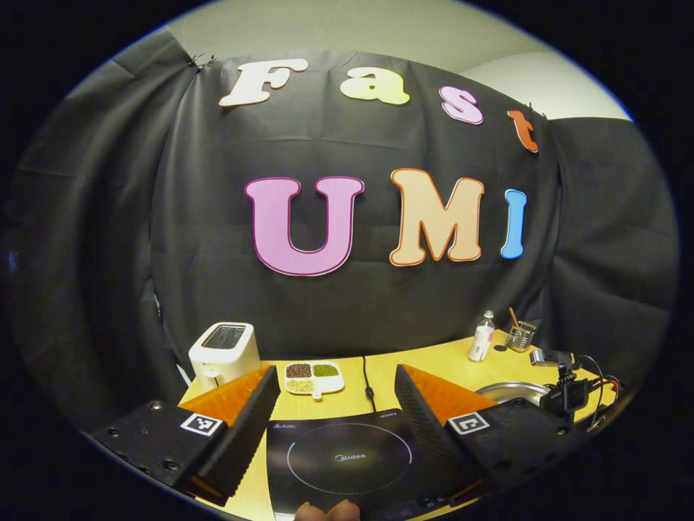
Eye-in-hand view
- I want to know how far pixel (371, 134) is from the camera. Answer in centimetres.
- Maybe 55.4 centimetres.
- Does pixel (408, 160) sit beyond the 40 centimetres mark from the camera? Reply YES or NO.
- YES
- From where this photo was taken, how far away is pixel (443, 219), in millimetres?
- It's about 619 millimetres away.
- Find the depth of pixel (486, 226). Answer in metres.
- That's 0.661 metres.
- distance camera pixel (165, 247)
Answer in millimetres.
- About 508 millimetres from the camera.
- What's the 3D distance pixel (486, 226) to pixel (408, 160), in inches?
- ~14.0 inches
